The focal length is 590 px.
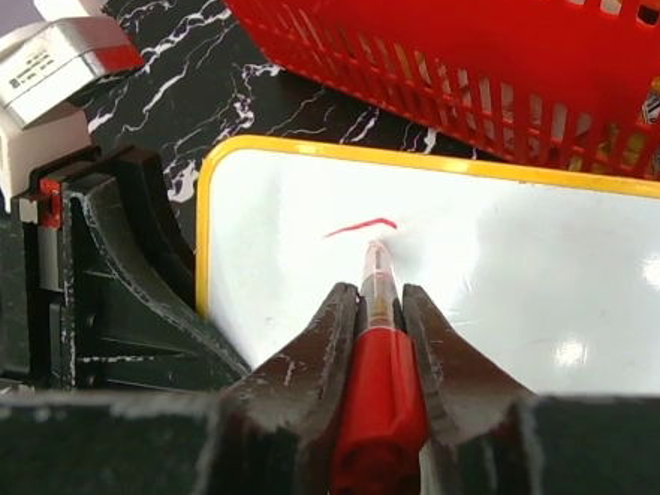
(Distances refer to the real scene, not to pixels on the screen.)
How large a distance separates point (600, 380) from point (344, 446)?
18.4 centimetres

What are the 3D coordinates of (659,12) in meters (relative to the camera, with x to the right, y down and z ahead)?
(0.133, -0.095, 0.220)

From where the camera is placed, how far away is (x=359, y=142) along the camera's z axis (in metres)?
0.473

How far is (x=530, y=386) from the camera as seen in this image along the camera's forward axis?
237 millimetres

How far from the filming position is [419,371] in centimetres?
9.3

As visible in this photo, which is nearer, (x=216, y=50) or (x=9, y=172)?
(x=9, y=172)

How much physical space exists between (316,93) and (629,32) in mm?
309

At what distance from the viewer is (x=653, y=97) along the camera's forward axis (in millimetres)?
272

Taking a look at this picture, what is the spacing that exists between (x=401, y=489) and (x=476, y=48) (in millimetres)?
285

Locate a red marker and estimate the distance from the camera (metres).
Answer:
(380, 401), 0.084 metres

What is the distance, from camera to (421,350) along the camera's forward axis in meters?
0.100

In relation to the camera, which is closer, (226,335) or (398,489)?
(398,489)

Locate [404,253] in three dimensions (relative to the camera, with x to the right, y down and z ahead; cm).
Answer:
(3.2, 0.2, 24.8)

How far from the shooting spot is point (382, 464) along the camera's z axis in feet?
0.250

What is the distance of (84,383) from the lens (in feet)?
0.929

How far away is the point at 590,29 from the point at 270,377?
0.231 m

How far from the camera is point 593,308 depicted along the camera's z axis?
220mm

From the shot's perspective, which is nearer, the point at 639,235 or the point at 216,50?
the point at 639,235
